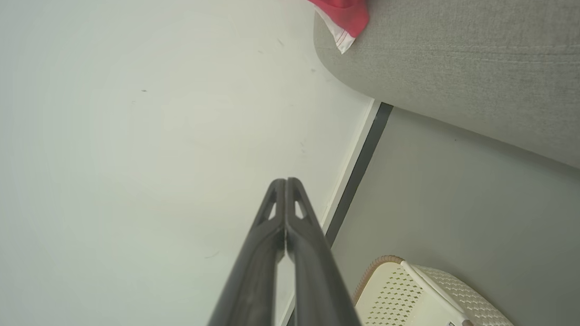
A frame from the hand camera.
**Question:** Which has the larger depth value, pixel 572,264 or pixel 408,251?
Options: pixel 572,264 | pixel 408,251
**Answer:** pixel 408,251

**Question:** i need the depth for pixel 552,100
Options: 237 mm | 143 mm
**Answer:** 143 mm

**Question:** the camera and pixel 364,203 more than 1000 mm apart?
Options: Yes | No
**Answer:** No

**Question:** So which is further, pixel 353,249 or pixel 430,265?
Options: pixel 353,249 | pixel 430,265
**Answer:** pixel 353,249

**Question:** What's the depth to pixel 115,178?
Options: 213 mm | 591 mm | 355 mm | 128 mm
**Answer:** 591 mm

